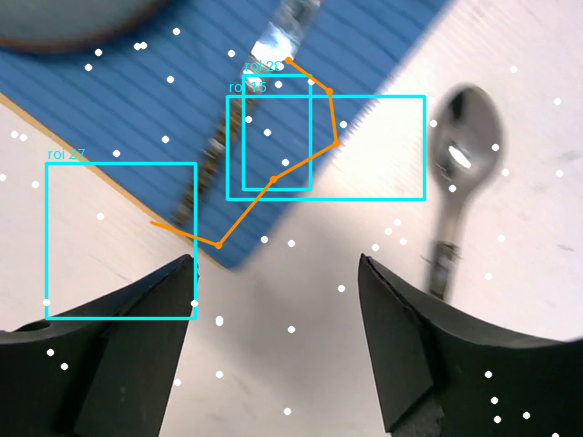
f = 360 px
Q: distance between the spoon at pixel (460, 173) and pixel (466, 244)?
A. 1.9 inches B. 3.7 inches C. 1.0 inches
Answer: A.
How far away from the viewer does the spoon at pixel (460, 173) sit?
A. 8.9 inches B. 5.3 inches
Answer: A.
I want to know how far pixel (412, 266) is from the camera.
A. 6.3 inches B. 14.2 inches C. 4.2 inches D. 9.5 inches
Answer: D.
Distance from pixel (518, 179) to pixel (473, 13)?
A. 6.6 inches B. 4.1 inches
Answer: B.
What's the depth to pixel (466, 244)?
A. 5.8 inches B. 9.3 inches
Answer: B.
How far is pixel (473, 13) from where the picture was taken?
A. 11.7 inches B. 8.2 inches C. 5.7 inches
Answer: B.
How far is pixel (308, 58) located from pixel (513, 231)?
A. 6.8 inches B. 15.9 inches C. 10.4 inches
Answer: A.
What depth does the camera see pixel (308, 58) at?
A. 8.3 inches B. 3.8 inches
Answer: A.
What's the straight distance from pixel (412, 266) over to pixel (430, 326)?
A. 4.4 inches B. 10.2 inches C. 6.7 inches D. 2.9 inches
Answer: C.
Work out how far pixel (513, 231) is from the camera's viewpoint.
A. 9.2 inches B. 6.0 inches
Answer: A.
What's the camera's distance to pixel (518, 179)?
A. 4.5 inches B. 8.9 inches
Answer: B.
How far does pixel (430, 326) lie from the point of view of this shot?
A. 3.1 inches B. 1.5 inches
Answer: A.
